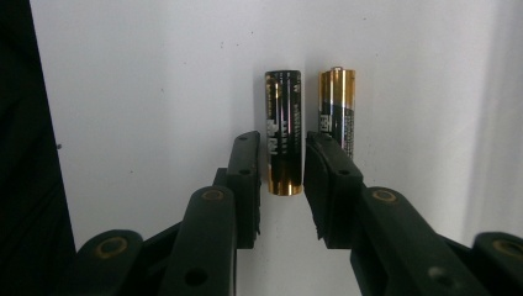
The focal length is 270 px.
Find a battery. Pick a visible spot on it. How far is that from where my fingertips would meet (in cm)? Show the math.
Where the fingertips would meet: pixel (282, 163), depth ≈ 11.2 cm
Battery: pixel (281, 80), depth ≈ 8.6 cm
Forward = object depth − fingertip depth = 8.6 − 11.2 = -2.6 cm
Right of the fingertips ≈ -0.2 cm
Down from the fingertips ≈ -2.8 cm
Total distance = √(forward² + right² + down²) = √((-2.6)² + (-0.2)² + (-2.8)²) = 3.8 cm
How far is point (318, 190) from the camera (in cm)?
8.1
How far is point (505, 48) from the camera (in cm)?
11.7
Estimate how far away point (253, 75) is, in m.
0.110
